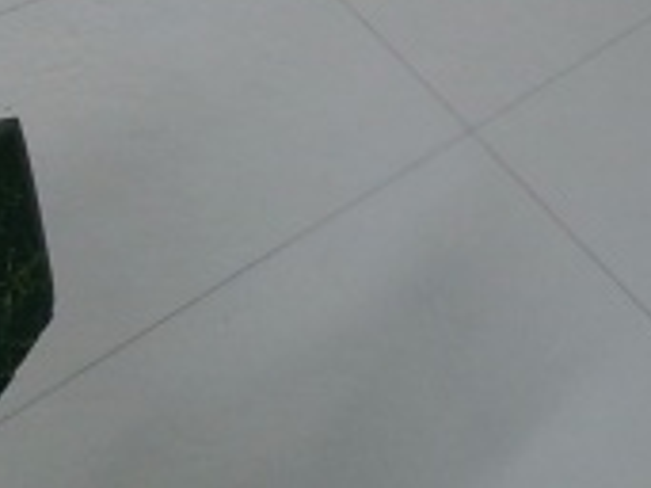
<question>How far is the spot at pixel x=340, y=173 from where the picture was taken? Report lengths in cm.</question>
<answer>I'd say 19.7 cm.</answer>
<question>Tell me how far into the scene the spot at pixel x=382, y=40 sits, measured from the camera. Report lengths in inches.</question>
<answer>I'd estimate 8.7 in.</answer>
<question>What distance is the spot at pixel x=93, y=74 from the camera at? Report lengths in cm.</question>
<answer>The depth is 20.5 cm.</answer>
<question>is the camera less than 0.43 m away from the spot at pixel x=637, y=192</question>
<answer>Yes</answer>
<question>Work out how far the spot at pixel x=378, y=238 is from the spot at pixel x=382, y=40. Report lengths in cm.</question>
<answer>6.1 cm or so.</answer>
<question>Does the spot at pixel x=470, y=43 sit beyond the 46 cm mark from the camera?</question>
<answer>No</answer>
